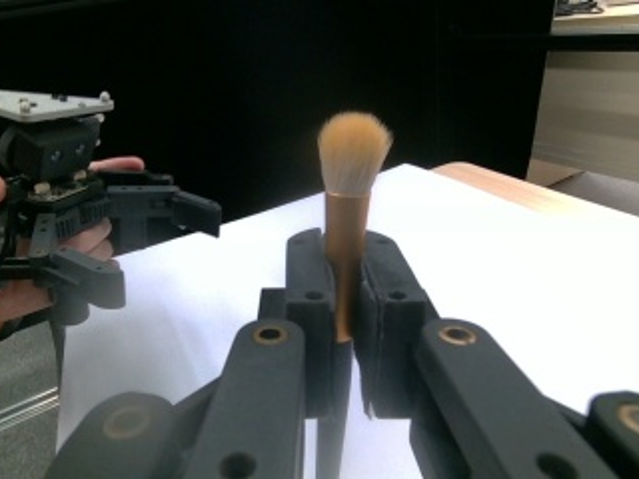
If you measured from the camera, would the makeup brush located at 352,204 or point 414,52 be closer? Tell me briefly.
It looks like the makeup brush located at 352,204 is nearer.
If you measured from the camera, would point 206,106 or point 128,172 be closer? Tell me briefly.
It looks like point 128,172 is nearer.
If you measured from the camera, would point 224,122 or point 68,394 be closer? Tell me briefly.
It looks like point 68,394 is nearer.
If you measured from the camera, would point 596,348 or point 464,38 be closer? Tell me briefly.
It looks like point 596,348 is nearer.
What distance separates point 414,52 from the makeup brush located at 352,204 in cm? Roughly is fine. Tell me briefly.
Close to 148 cm.
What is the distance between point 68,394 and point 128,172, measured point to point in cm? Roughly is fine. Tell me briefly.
It comes to 19 cm.
